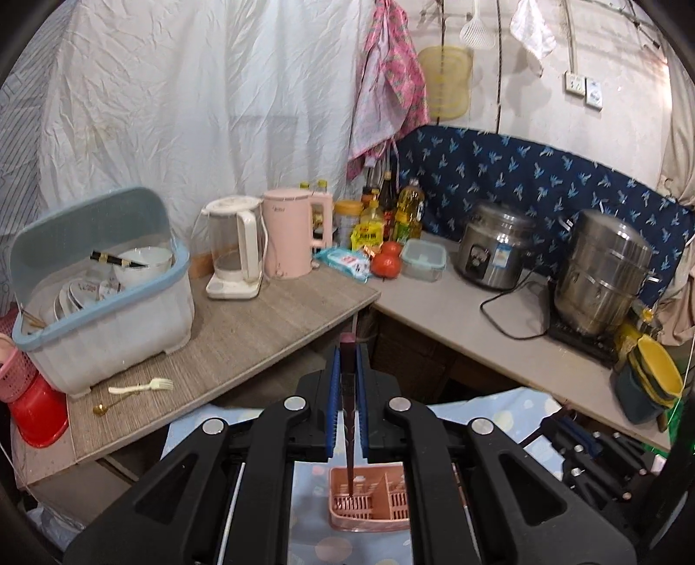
Q: Of the spot at pixel x=374, y=294 and the spot at pixel x=418, y=277, which lies nearer to the camera?
A: The spot at pixel x=374, y=294
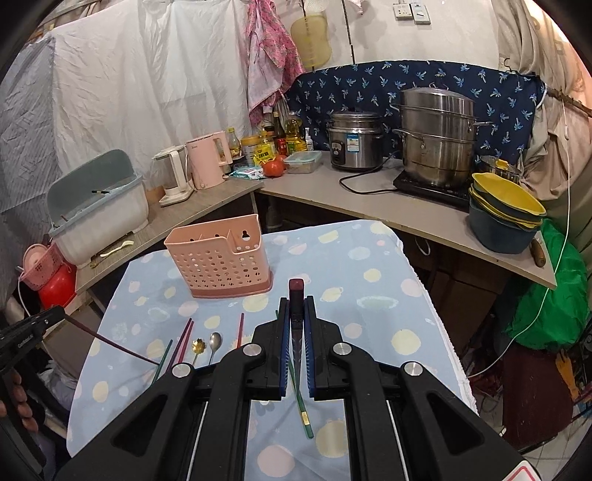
Q: Of the spot at pixel x=154, y=90 and the spot at pixel x=108, y=306, which lies nearer to the camera?
A: The spot at pixel x=108, y=306
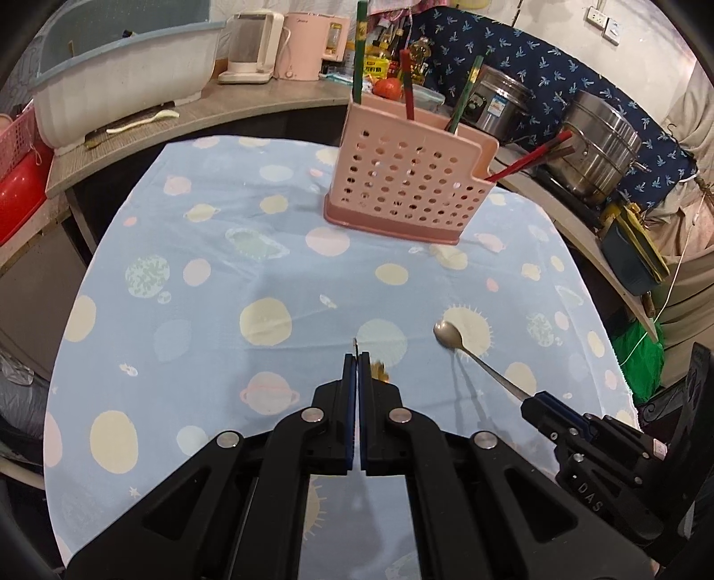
Q: Of the spot at pixel x=457, y=283 and the spot at pixel x=181, y=415, which lies nearer to the camera?
A: The spot at pixel x=181, y=415
